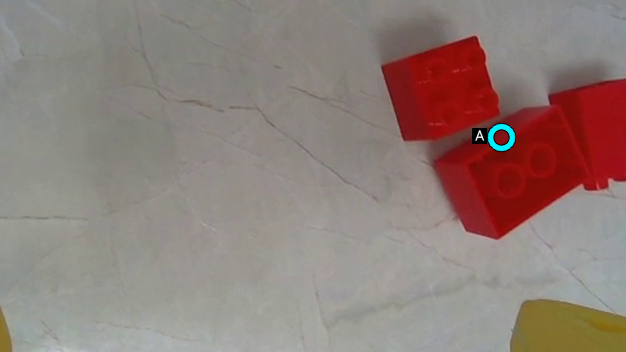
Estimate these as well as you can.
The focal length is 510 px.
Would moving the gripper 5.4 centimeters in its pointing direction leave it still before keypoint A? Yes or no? yes
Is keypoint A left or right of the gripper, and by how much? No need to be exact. right 9 centimeters
